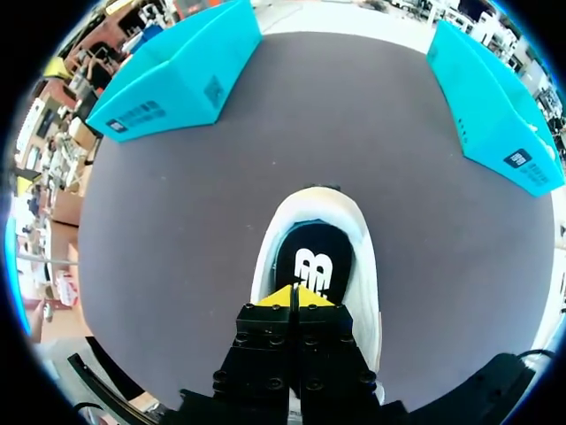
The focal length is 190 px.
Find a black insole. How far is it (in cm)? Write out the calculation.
Location: (313, 258)
Edge pixels: (279, 251), (350, 268)
Size in the image = √((350 − 279)² + (268 − 251)²) = 73 px
True size ≈ 5.2 cm
Depth = focal length × true size / size in the image = 190 × 5.2 / 73 = 13.5 cm
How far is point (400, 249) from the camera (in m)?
0.19
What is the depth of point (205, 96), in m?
0.20
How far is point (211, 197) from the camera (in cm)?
23.2
